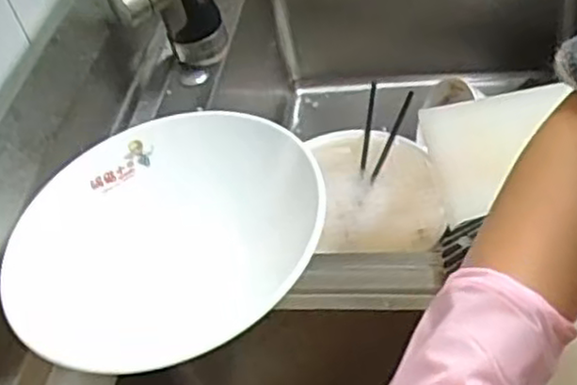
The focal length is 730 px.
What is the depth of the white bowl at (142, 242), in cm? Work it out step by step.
Opposite edges: (6, 244), (319, 242)
Real span: about 22.4 cm
Apparent span = sqrt((319 - 6)^2 + (244 - 242)^2) = 313 px
Distance = focal length * real span / apparent span = 730 * 22.4 / 313 = 52.2 cm
